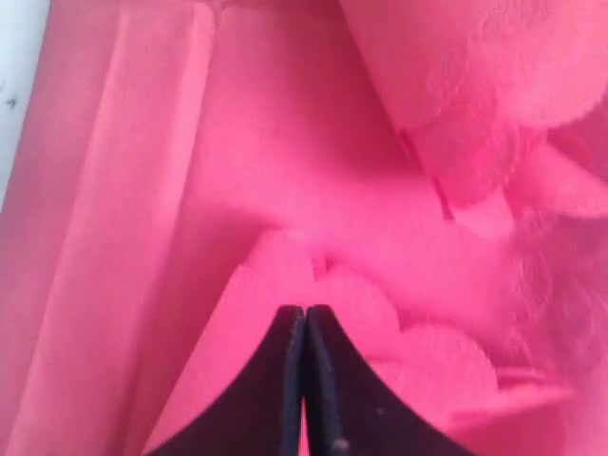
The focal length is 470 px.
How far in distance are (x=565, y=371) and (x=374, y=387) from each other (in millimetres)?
147

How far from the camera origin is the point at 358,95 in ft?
0.722

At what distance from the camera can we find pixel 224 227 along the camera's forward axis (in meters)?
0.233

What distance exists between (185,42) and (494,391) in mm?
218

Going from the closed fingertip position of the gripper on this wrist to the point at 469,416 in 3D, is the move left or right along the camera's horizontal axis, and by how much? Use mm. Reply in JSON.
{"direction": "right", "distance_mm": 67}

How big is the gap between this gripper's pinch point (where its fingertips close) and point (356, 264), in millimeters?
98

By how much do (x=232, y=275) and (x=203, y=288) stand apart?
1.8cm

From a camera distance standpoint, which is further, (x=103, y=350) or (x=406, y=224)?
(x=103, y=350)

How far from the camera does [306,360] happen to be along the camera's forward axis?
9.8cm

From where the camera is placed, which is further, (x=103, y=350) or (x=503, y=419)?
(x=103, y=350)

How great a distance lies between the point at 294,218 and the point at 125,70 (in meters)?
0.120

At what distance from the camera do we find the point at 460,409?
0.188 m

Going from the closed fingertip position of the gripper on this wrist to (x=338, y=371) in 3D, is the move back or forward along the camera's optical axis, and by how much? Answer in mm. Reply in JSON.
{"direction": "back", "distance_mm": 36}

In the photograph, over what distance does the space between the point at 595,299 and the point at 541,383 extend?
0.039 meters

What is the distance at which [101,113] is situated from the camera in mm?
249

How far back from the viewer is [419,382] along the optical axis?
0.195 metres

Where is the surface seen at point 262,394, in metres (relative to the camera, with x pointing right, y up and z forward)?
(-0.007, -0.030, 0.077)

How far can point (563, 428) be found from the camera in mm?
184

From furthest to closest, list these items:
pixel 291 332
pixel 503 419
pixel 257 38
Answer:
pixel 257 38, pixel 503 419, pixel 291 332

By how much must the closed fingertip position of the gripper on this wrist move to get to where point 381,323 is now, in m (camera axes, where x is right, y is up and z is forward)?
(0.036, -0.019, 0.090)

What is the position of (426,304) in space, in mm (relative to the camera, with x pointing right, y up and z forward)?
(54, -42, 205)

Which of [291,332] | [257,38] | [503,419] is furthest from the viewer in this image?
[257,38]

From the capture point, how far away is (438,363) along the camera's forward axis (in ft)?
0.656

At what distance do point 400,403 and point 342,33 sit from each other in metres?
0.190

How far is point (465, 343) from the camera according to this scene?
0.200 metres

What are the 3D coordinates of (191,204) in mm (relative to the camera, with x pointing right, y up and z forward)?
(-57, 2, 238)

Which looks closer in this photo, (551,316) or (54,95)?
(551,316)
